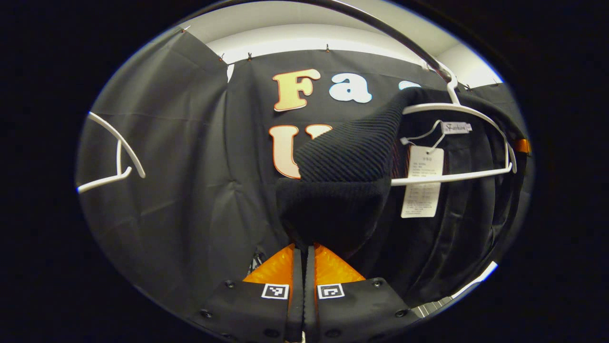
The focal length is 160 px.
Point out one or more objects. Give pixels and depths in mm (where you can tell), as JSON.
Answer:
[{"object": "white hanger", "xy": [454, 94]}, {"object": "black knit garment", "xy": [342, 190], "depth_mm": 90}]

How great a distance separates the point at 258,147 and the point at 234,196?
37.9 centimetres

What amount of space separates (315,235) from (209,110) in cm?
92.7

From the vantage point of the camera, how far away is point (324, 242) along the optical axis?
0.119 m

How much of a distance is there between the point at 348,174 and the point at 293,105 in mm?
846

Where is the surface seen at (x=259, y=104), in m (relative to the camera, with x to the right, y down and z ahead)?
(-0.293, -0.502, 0.851)

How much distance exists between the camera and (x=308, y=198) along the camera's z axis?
9.9cm

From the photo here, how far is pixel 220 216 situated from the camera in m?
0.732

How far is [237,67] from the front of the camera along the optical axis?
846 mm

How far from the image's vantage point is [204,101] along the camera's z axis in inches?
24.62

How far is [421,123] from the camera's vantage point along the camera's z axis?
121 mm

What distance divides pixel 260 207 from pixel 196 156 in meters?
0.548

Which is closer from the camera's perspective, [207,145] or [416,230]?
[416,230]

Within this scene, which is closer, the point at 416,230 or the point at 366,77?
the point at 416,230

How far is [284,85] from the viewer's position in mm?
807

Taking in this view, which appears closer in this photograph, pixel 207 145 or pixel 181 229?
pixel 181 229

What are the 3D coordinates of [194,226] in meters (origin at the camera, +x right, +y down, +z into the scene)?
(-0.518, 0.284, 0.532)

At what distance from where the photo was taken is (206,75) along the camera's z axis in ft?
1.907
